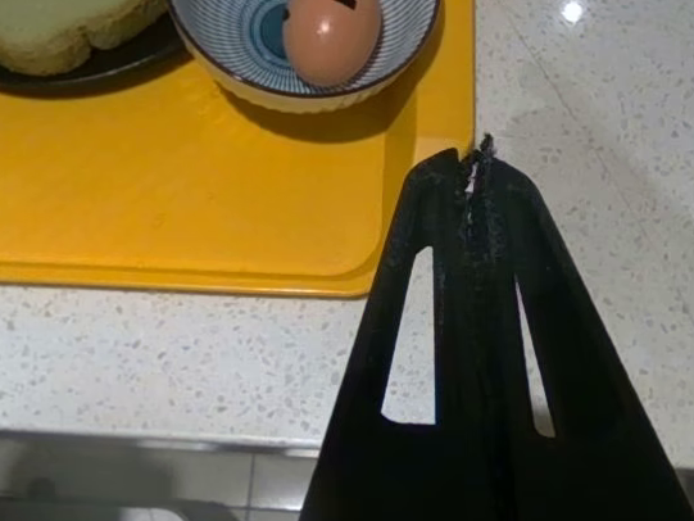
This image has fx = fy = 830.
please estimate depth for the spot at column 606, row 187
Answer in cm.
38.9
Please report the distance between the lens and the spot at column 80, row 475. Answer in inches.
46.3
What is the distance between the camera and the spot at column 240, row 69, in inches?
14.2
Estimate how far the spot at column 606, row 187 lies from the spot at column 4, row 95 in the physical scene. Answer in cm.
28.8
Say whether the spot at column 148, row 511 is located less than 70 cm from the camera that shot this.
no
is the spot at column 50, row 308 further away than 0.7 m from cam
no
